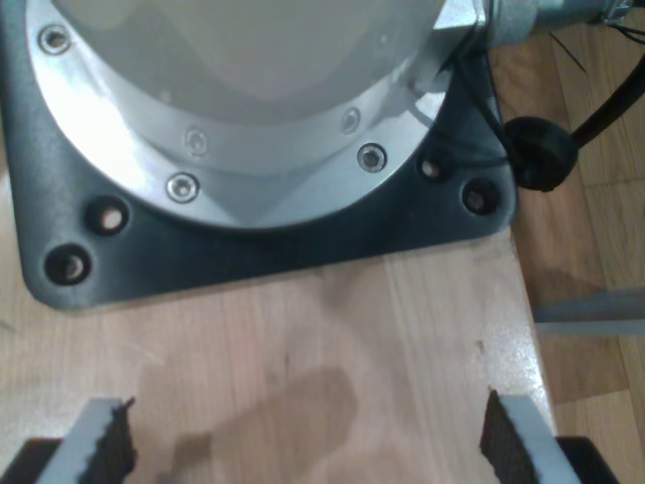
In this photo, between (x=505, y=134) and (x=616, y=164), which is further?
(x=616, y=164)

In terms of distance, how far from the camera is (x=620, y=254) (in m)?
1.004

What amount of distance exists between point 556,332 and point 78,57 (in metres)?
0.575

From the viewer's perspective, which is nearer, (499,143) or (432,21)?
(432,21)

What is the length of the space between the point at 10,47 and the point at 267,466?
0.467 ft

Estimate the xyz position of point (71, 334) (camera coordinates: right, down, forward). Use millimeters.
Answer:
(-72, 25, 177)

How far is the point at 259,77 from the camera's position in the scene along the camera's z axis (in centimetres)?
8.5

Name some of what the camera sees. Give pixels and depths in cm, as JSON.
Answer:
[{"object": "dark base plate", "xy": [262, 237], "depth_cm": 16.7}]

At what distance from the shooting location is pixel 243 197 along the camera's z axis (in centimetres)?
15.2

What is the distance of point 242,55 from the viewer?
0.262 feet

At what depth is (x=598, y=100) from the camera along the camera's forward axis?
41.32 inches

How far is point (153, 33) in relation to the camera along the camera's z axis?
78 mm

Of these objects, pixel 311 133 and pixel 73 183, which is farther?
pixel 73 183

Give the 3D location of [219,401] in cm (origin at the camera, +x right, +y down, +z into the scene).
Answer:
(-3.1, 4.6, 18.1)

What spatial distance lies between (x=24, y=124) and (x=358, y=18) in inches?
5.35

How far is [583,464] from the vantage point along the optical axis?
0.111 metres

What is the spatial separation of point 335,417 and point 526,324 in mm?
68

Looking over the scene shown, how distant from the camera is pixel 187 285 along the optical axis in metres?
0.179
